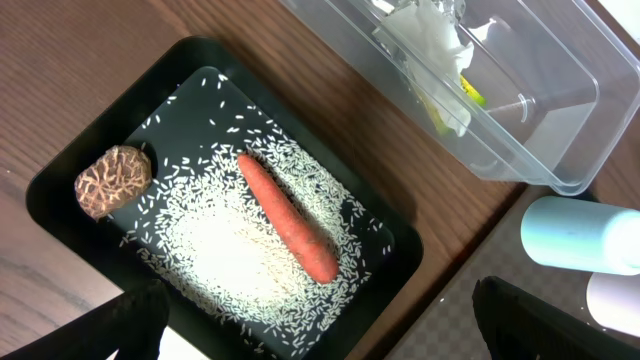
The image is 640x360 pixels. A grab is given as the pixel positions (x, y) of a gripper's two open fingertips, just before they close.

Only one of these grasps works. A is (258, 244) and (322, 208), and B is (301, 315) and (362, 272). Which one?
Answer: A

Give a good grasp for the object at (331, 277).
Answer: [[263, 234], [305, 202]]

